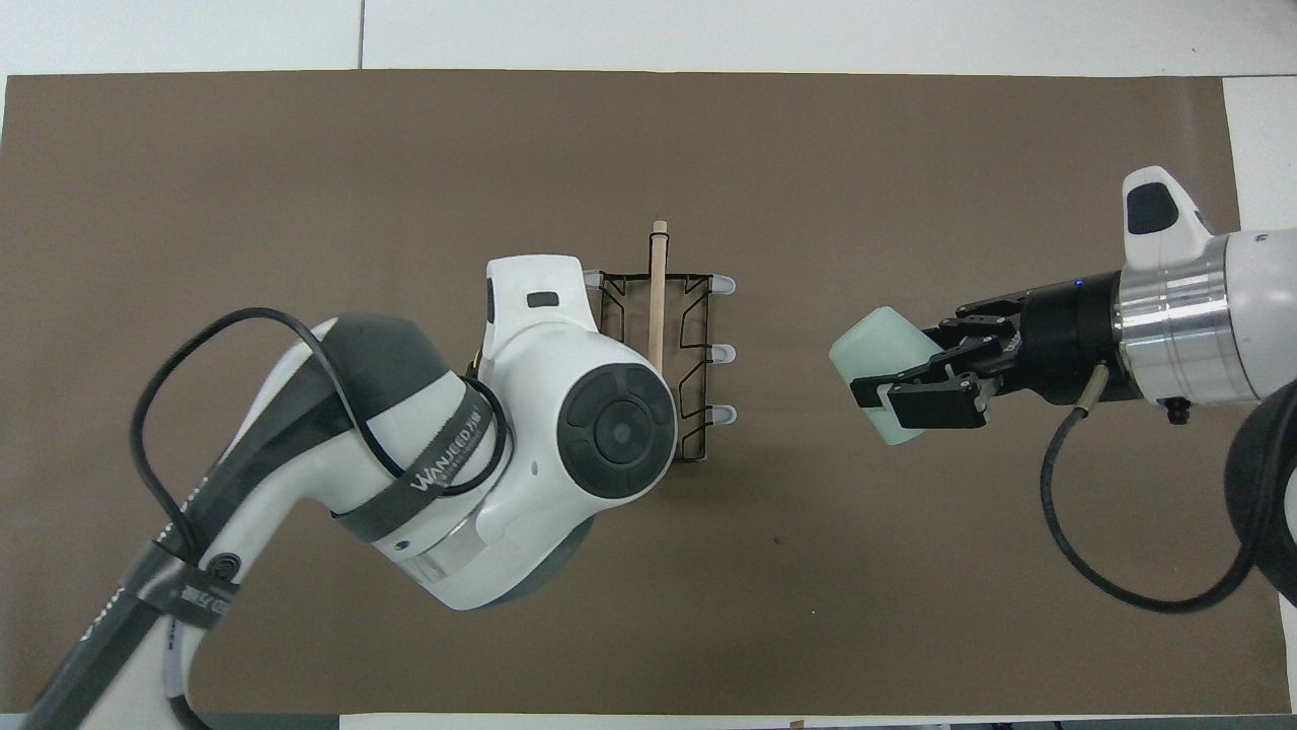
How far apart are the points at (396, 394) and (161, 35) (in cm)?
89.8
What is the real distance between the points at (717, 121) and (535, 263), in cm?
51.3
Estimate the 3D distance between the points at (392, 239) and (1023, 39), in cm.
85.9
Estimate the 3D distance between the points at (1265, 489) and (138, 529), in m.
1.04
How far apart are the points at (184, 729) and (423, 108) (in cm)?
77.4
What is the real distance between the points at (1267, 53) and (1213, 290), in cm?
85.9
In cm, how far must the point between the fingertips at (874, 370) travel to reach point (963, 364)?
9.1
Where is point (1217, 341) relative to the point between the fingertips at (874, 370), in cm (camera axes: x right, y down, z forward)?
10.2, -1.6, -19.5
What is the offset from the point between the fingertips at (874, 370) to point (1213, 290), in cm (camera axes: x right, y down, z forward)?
10.1, -4.0, -19.3
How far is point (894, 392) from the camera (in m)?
0.45
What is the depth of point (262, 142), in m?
0.89
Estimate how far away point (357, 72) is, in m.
0.90
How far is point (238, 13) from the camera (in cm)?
91.6
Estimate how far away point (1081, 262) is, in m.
0.88
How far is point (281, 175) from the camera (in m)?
0.88
